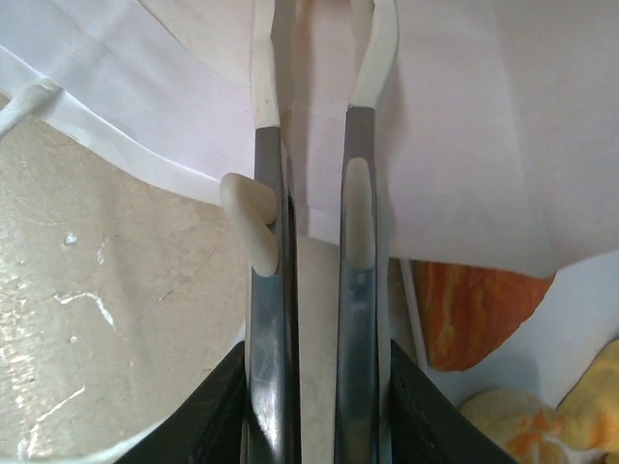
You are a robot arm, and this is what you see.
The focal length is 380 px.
Question: If I'm looking through this camera, how far away is the spot at pixel column 205, row 404? A rough figure will do.
Answer: 63 millimetres.

Question: The spot at pixel column 437, row 14 vs the spot at pixel column 7, row 330: how much deeper into the scene is the first? A rough figure will do.
Answer: 36 millimetres.

Question: For this image, determine the depth of the spot at pixel column 473, row 416. A rough figure will do.
Answer: 239 millimetres.

Question: Depth of the spot at pixel column 166, row 38 from the viewer? A rough figure will do.
Answer: 189 millimetres.

Question: Could you tell me how far apart the spot at pixel column 437, row 14 and the spot at pixel column 166, row 38 really are? A rough figure will do.
Answer: 147 millimetres.

Question: need distance the spot at pixel column 205, row 404 to the spot at pixel column 19, row 225
A rough figure will do.
Answer: 166 millimetres.

Question: what depth is the spot at pixel column 19, row 225 at
A rough figure will do.
Answer: 176 millimetres.

